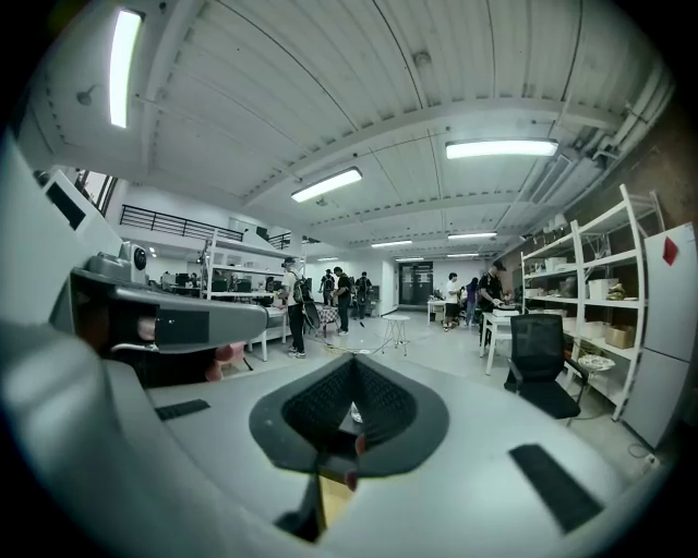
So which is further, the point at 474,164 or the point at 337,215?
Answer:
the point at 337,215
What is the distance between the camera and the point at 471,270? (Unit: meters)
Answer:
5.09 metres
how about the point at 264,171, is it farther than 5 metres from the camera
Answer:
no
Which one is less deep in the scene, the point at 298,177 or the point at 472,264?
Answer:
the point at 298,177
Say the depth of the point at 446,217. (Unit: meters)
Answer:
3.46 metres
